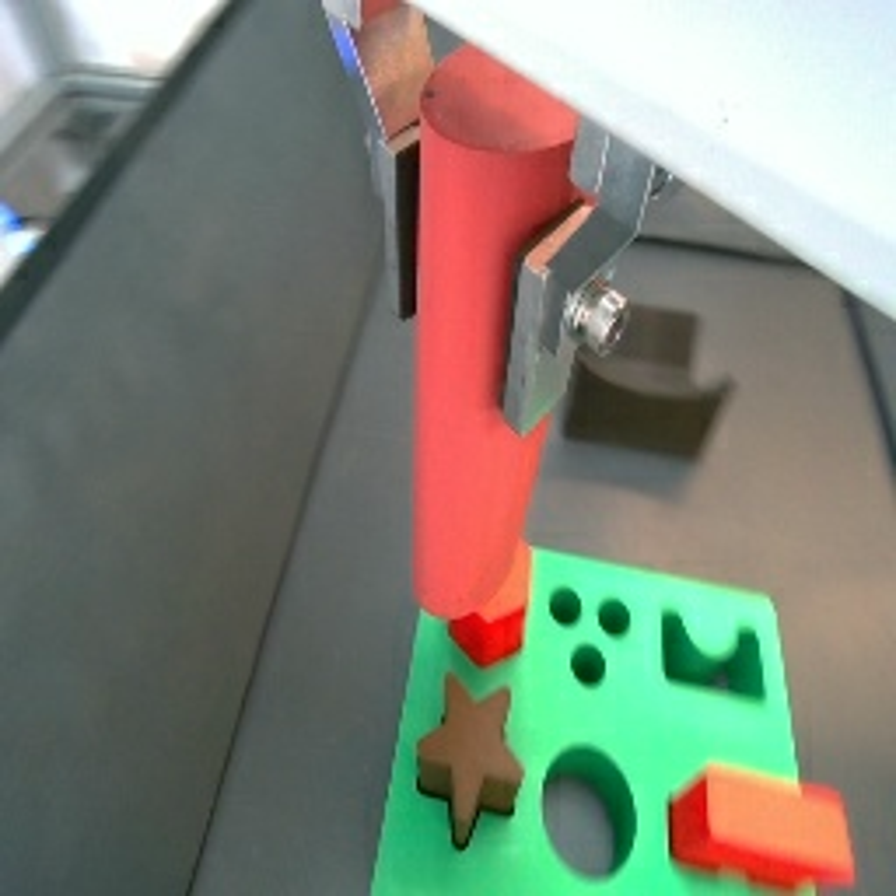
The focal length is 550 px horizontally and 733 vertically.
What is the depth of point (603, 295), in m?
0.126
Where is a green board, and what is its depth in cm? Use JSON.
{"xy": [628, 684], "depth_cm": 33.7}
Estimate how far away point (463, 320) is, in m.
0.152
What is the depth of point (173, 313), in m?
0.400
